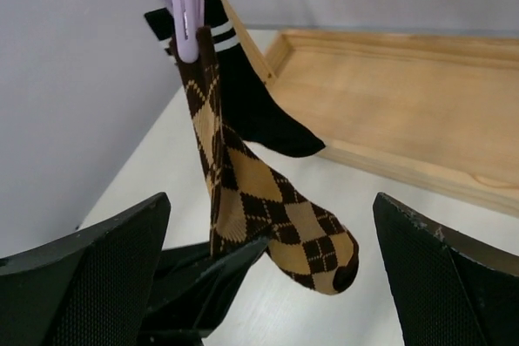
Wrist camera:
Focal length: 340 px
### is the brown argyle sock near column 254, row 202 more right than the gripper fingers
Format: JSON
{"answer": false}

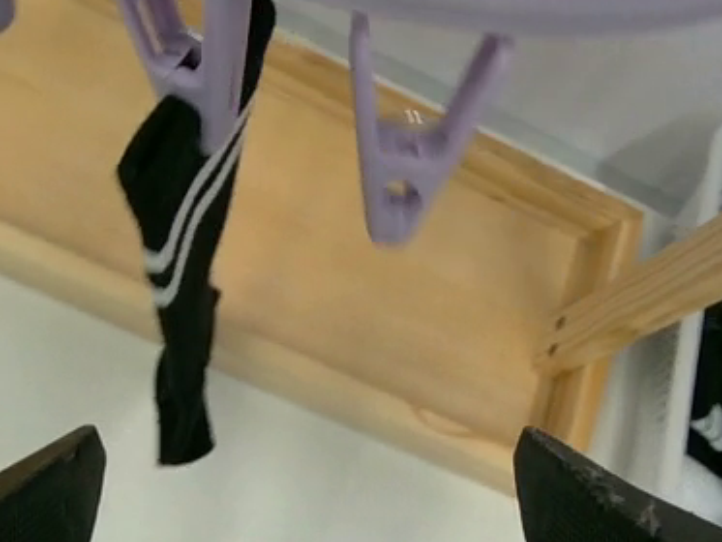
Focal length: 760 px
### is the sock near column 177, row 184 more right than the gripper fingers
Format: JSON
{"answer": false}

